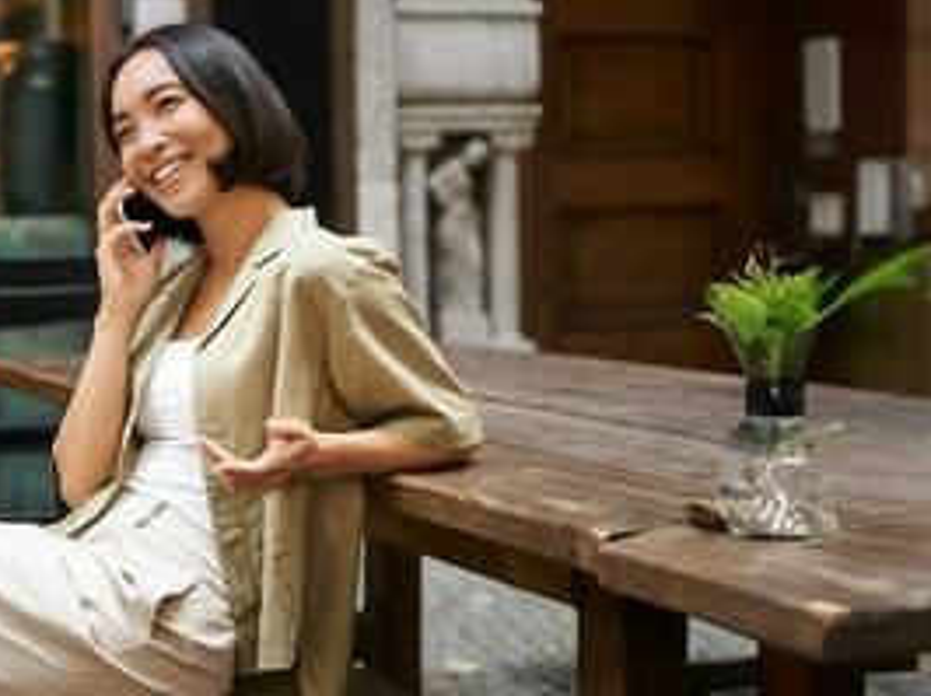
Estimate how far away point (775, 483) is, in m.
2.482
